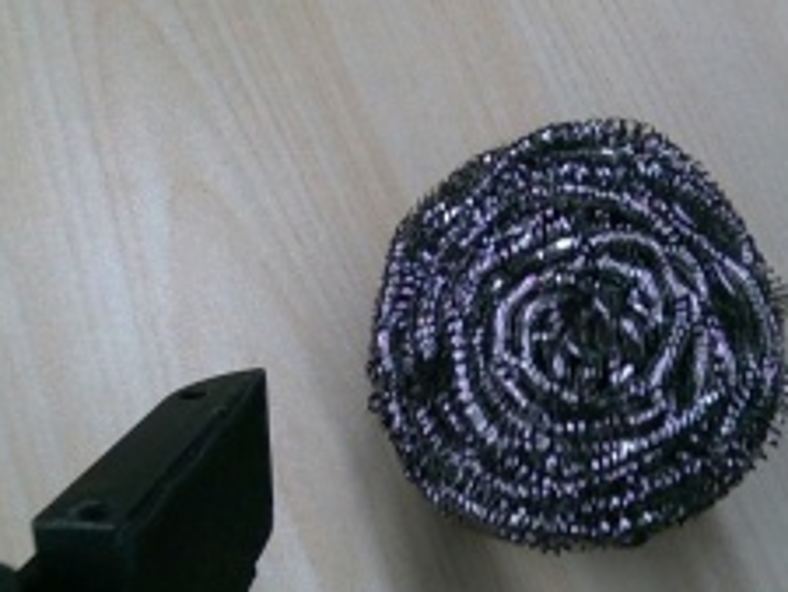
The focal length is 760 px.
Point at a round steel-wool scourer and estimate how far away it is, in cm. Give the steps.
Pixel: (583, 387)
Opposite edges: (477, 158), (670, 523)
Size in the image = sqrt((670 - 477)^2 + (523 - 158)^2) = 413 px
Actual size: about 5.7 cm
Depth = focal length * actual size / size in the image = 760 * 5.7 / 413 = 10.5 cm
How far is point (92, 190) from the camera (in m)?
0.145
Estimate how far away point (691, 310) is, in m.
0.098
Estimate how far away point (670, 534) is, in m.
0.133
